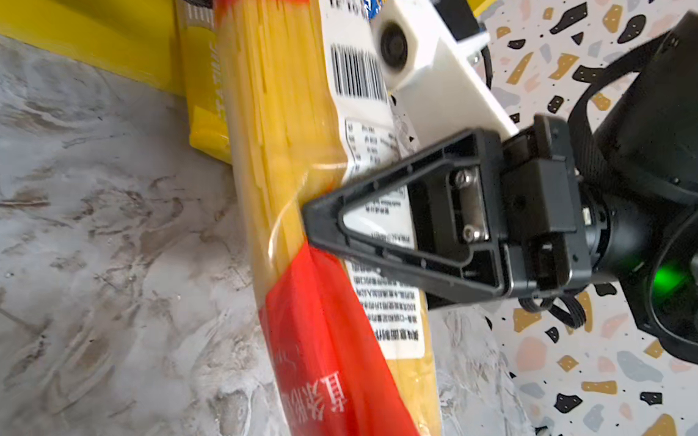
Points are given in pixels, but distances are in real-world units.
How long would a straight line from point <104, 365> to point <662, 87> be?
31.2 cm

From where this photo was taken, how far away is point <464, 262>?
16.9 cm

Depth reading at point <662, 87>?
19.8 cm

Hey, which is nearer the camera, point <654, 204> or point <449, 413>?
Point <654, 204>

